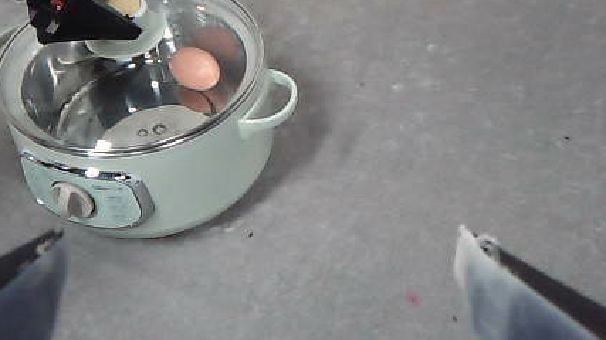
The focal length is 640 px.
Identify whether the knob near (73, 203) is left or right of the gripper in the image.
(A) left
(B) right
(A)
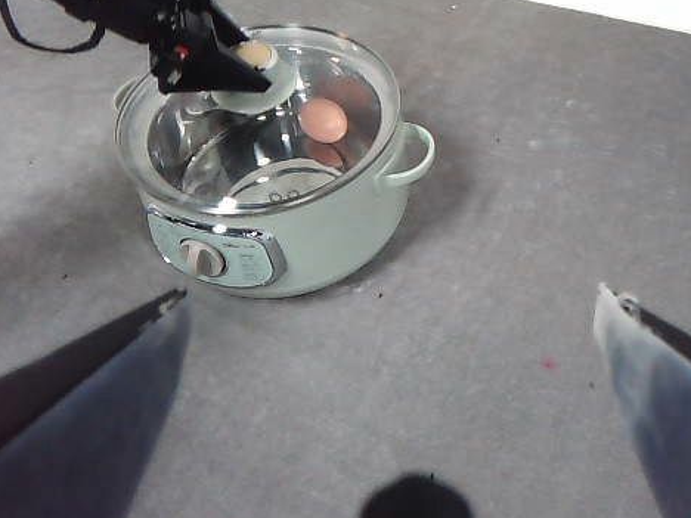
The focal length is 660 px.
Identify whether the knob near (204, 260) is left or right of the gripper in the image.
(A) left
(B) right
(A)
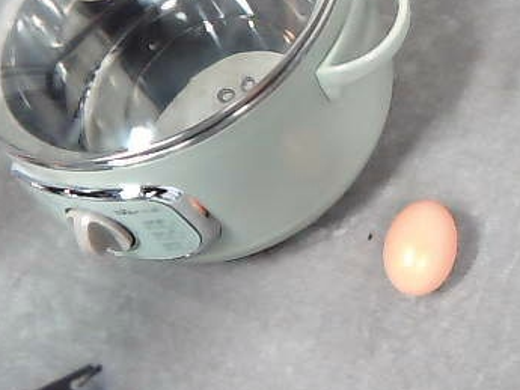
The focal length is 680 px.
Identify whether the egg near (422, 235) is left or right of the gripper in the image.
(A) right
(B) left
(A)
